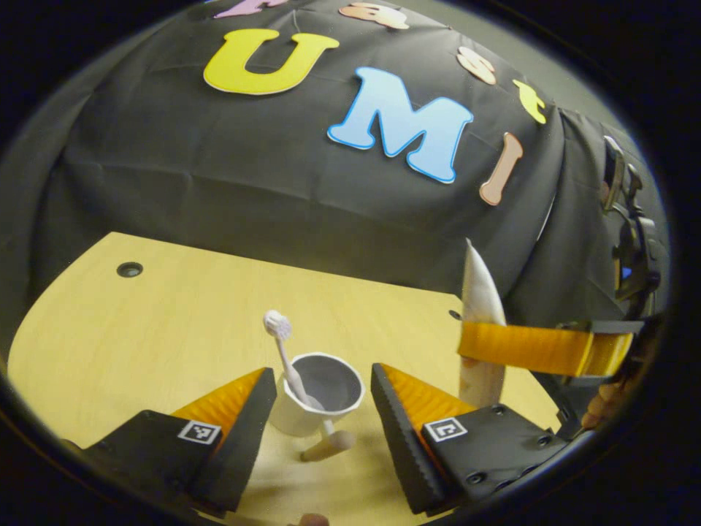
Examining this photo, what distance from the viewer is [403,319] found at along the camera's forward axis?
58.5cm

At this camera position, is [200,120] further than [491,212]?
No

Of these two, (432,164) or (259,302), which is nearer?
(259,302)

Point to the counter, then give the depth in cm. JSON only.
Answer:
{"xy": [140, 343], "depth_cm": 21.8}

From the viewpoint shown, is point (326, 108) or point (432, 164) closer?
point (326, 108)

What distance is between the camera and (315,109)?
0.460 m

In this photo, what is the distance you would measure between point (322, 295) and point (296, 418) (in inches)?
14.82

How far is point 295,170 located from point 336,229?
210 millimetres

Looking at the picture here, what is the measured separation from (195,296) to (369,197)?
1.663 ft

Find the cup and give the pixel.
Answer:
(320, 393)

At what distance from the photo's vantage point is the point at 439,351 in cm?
50.3

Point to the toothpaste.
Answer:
(480,294)

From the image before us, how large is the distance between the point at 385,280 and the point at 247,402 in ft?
2.351

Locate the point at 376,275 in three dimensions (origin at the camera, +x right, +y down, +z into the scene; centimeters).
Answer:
(8.5, 4.7, 75.8)

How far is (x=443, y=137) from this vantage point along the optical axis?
0.580 m

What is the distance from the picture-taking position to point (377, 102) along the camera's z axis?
48.6 cm

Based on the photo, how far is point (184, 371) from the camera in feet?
0.738

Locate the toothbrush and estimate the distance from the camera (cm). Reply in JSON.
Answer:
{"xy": [294, 380], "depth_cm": 18.2}

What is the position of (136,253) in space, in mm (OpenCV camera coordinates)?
(-505, -30, 382)

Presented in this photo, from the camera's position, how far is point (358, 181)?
1.925ft

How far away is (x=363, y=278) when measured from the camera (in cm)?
74.8
